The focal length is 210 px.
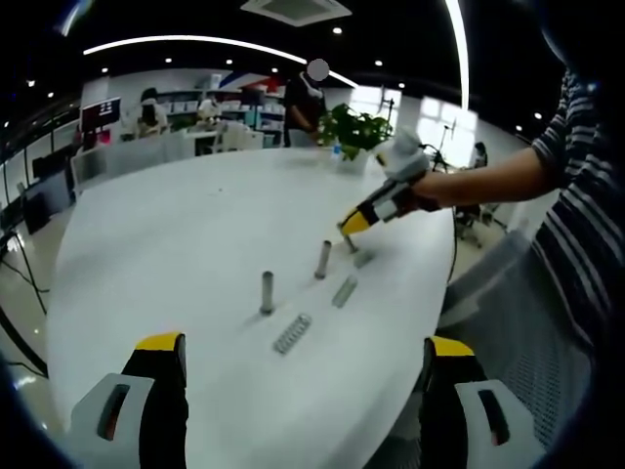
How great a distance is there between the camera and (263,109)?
13.303ft

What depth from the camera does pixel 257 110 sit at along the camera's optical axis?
11.490 ft

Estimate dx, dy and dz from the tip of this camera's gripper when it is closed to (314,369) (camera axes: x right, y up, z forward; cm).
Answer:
(0.1, -6.8, 6.2)

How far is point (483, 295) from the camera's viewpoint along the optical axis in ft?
0.75

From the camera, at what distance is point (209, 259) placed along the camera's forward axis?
11.54 inches

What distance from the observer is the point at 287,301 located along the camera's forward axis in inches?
9.86

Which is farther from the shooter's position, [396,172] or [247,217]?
[247,217]

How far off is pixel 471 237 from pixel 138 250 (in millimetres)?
3549

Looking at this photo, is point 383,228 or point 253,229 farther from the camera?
point 383,228

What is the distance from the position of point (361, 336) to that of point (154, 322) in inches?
9.70

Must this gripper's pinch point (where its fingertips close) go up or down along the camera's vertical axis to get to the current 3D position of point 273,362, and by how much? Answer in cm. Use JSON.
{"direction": "down", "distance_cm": 6.0}

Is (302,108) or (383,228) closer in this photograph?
(383,228)

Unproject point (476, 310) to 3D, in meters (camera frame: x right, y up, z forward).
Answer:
(0.252, -0.103, 0.227)

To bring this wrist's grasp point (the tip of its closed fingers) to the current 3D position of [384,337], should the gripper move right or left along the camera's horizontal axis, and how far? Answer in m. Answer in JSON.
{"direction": "right", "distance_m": 0.085}

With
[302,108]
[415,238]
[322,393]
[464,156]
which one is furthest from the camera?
[464,156]

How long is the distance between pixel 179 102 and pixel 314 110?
4052 mm

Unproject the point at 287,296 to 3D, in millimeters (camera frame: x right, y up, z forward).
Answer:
(-29, -69, 257)

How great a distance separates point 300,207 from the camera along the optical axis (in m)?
0.50

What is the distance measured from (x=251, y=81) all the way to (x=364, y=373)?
586.2 cm

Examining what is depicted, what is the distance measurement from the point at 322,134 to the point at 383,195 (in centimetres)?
75.9

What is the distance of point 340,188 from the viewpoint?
689mm

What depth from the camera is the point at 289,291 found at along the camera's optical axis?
0.27 m

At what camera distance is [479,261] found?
26.7 cm

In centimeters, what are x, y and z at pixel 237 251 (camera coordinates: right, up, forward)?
(-11.7, -1.5, 32.2)

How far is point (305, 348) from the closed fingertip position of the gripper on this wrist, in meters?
0.10

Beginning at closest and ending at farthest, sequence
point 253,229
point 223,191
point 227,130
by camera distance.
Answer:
point 253,229, point 223,191, point 227,130

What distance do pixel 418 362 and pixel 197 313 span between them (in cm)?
26.6
